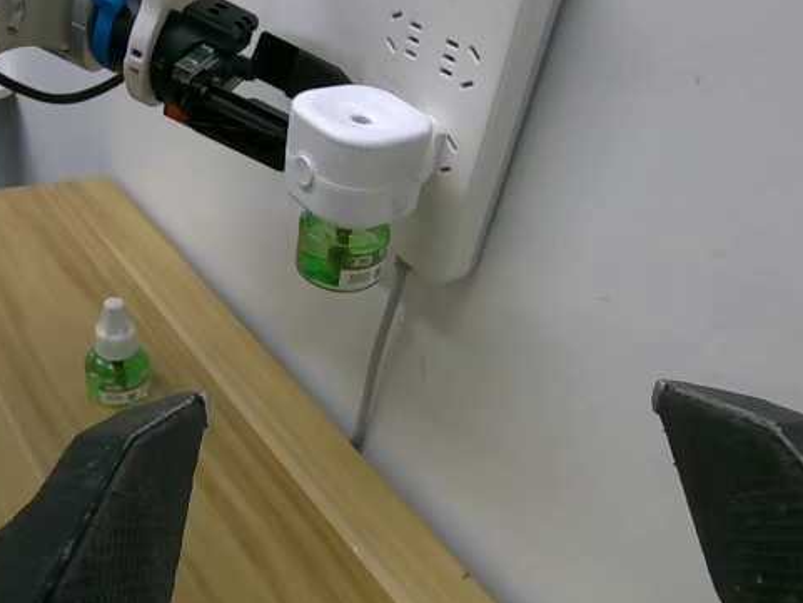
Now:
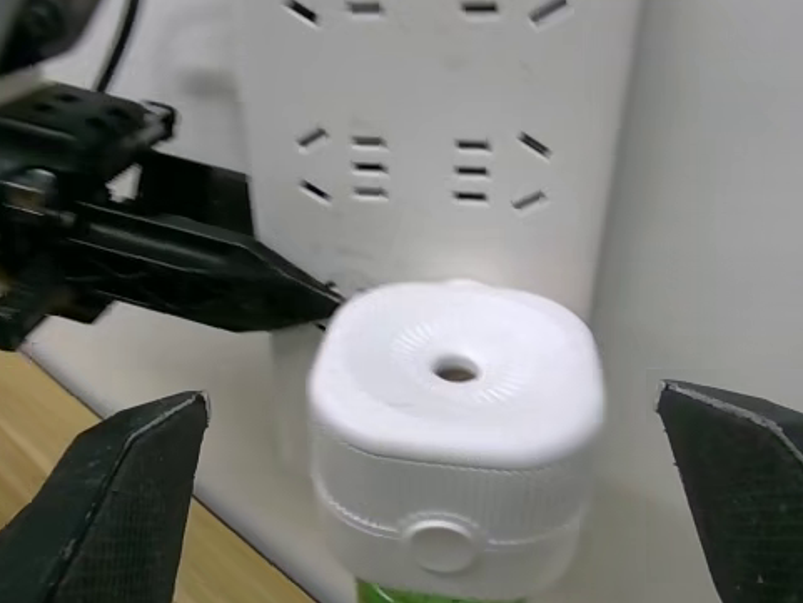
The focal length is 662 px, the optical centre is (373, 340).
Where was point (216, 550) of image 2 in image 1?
[254, 358]
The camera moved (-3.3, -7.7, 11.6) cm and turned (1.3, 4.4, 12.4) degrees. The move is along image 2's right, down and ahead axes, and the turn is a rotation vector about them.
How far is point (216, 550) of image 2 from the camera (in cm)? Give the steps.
In image 1: (254, 358)
Lens distortion: small
Without the rotation = (254, 358) rotated by (-1.3, -4.4, -12.4) degrees = (209, 405)
Parallax in y = 405 - 550 = -145 px
Pixels from centre = 405 - 340 = 65 px
Depth = (focal length · move down - pixels from centre · move ahead) / parallax = (662 · (-7.7) - 65 · 11.6) / (-145) = (-5097.4 - 754) / (-145) = -5851.4 / (-145) = 40.4 cm
